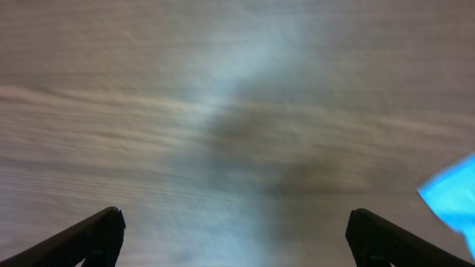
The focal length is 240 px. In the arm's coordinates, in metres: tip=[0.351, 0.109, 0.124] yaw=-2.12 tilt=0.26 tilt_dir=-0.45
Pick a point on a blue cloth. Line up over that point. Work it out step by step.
Blue cloth: at (447, 193)
Where the gripper would land: (239, 145)
Offset right in the image ≈ 0.192 m
Offset up in the image ≈ -0.042 m
Image right, in the arm's axes = (cos(yaw), sin(yaw)) = (cos(-2.12), sin(-2.12)) = (-0.522, -0.853)
Image up, in the arm's axes = (-sin(yaw), cos(yaw)) = (0.853, -0.522)
Move = offset right × image right + offset up × image up = 0.192 × (-0.522, -0.853) + (-0.042) × (0.853, -0.522) = (-0.136, -0.142) m
Target = tip + move = (0.351, 0.109) + (-0.136, -0.142) = (0.215, -0.033) m
Length of the move = √((-0.136)² + (-0.142)²) = 0.197 m
Lined up before moving (within 0.02 m)? 0.197 ≥ 0.02, so no
